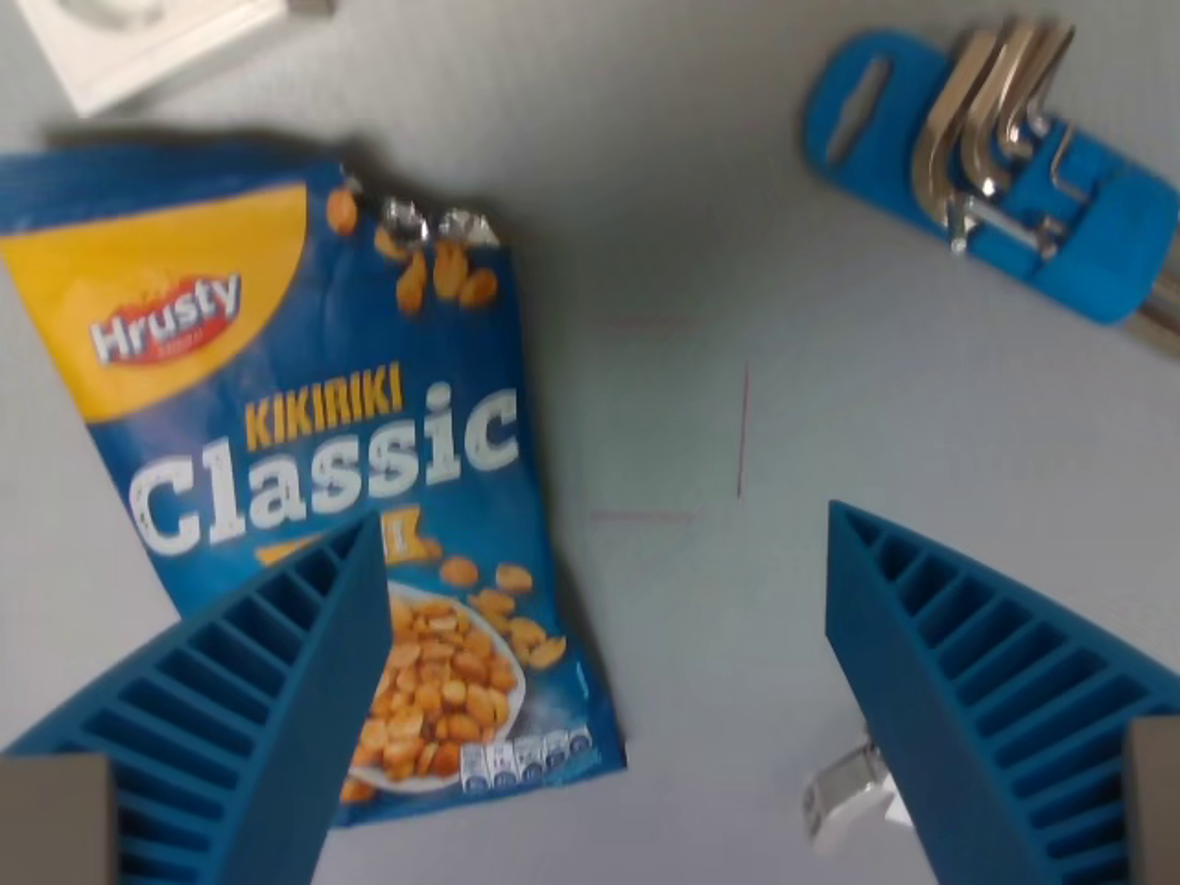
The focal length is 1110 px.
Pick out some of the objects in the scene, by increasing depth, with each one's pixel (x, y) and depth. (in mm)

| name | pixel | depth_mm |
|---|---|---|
| white plastic box | [104, 54] | 281 |
| blue peanut bag | [259, 353] | 317 |
| shiny metal part | [1022, 107] | 321 |
| shiny metal part | [981, 166] | 321 |
| blue hex key set | [965, 150] | 321 |
| shiny metal part | [967, 211] | 323 |
| shiny metal part | [1051, 229] | 323 |
| shiny metal part | [933, 190] | 324 |
| shiny metal part | [843, 791] | 397 |

